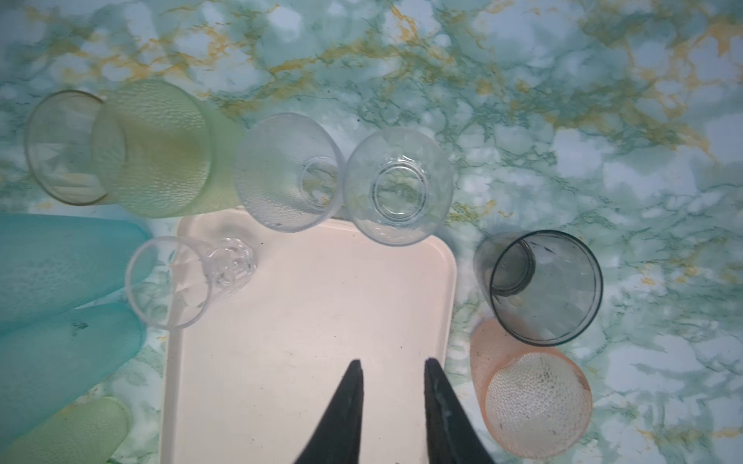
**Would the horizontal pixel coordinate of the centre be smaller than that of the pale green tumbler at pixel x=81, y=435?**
no

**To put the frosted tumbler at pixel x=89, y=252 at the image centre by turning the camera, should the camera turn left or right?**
left

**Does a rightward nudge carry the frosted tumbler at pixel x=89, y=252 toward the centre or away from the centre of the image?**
toward the centre

